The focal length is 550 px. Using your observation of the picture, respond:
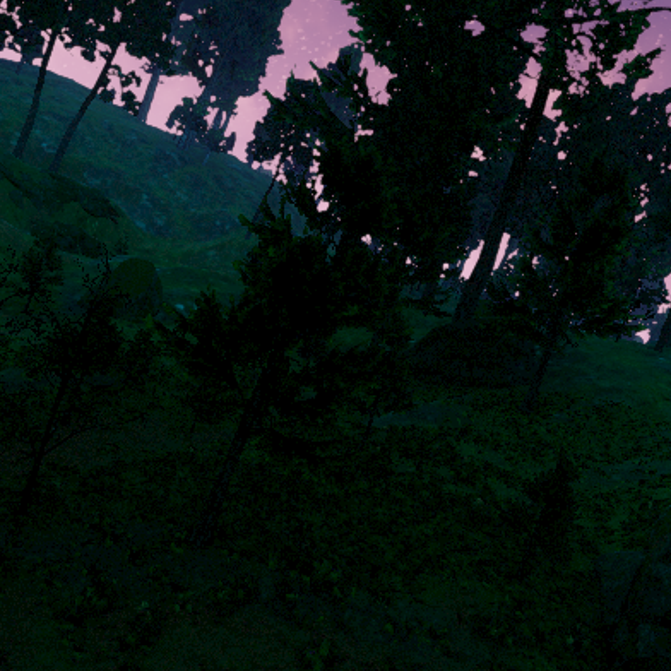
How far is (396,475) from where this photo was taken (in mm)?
22151

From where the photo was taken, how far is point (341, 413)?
34060 millimetres

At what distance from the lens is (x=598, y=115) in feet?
206

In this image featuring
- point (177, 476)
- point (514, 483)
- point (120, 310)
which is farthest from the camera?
point (120, 310)

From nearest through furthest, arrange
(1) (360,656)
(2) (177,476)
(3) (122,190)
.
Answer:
(1) (360,656), (2) (177,476), (3) (122,190)

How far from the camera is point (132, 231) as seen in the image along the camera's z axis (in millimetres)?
72018

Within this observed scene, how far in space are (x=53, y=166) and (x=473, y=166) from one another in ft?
176

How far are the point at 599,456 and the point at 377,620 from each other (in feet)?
67.1

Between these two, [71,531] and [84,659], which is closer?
[84,659]

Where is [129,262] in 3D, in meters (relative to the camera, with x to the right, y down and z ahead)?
(-16.50, -6.04, 45.52)

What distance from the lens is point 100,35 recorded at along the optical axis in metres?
70.0

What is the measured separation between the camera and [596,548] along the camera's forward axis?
61.3ft

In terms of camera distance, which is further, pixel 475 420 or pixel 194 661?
pixel 475 420

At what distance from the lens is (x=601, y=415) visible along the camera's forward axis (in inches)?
1311

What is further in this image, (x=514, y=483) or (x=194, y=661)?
(x=514, y=483)

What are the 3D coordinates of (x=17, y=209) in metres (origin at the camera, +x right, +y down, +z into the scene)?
(-33.06, -13.42, 59.58)

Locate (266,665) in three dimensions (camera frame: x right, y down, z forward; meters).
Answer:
(-1.31, 6.51, 11.40)

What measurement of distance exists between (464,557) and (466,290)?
30.2 m

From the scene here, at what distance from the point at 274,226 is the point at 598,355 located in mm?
39891

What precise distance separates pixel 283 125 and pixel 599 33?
1975 inches

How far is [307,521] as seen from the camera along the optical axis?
55.9 feet

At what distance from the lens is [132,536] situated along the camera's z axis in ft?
50.9

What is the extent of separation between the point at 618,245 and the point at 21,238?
159 ft
